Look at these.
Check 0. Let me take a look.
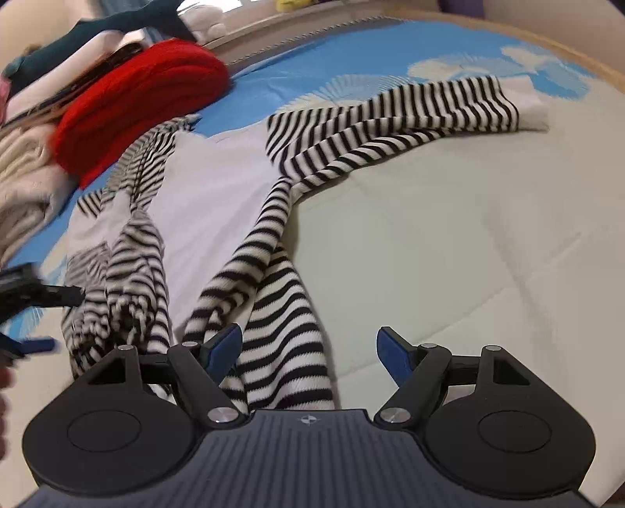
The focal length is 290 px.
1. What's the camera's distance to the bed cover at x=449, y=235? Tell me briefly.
I'd say 21.6 centimeters.
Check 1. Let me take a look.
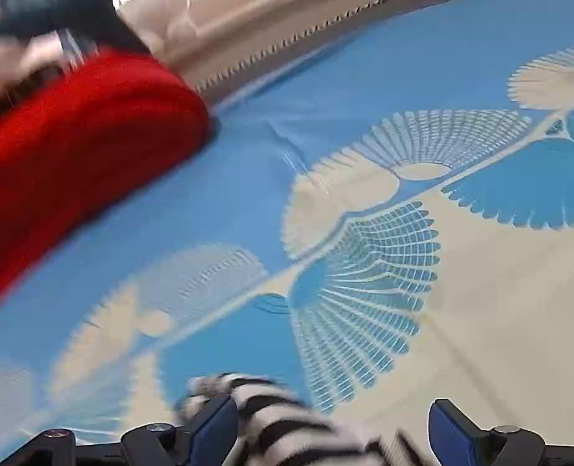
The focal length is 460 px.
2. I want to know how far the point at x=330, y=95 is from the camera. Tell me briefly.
Approximately 71.5 centimeters.
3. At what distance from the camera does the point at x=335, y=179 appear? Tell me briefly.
It's about 49.4 centimeters away.
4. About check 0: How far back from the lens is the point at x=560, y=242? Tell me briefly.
17.3 centimeters from the camera.
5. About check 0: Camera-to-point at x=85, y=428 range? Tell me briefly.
4.1 centimeters or so.
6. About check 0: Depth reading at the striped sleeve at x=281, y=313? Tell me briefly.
It's about 21.1 centimeters away.
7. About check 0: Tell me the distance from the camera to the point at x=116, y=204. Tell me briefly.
I'd estimate 41.9 centimeters.
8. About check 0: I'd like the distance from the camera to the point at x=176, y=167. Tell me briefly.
42.8 centimeters, roughly.
